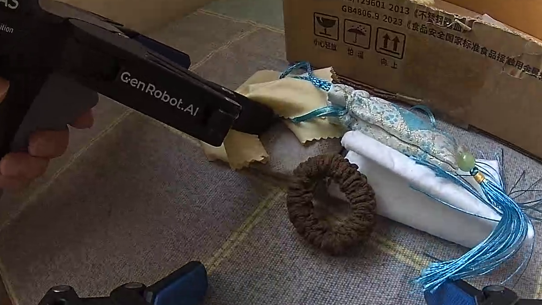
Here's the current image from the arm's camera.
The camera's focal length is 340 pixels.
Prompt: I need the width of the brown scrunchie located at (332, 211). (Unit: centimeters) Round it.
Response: That'd be about 4 cm.

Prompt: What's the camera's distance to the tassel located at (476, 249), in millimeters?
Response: Estimated at 129 mm.

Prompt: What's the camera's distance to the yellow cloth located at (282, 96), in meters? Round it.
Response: Roughly 0.18 m.

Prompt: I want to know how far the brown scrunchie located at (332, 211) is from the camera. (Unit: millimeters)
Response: 162 mm.

